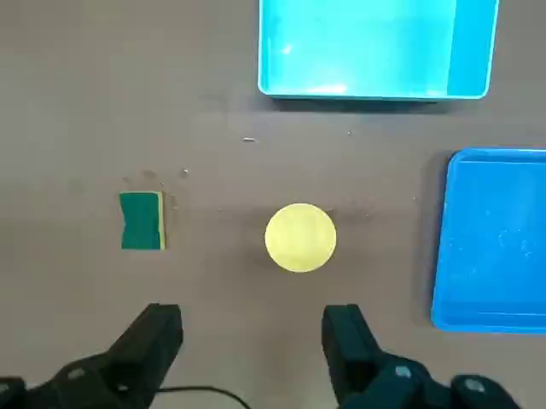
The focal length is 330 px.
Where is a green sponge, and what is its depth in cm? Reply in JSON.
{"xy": [141, 206], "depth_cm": 59.6}
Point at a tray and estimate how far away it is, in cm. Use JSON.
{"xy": [490, 290], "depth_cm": 61.1}
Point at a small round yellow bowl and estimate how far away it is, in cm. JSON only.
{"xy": [300, 232], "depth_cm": 55.9}
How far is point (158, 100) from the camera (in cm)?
56.3
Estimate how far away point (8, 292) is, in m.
0.63
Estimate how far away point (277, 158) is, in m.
0.58
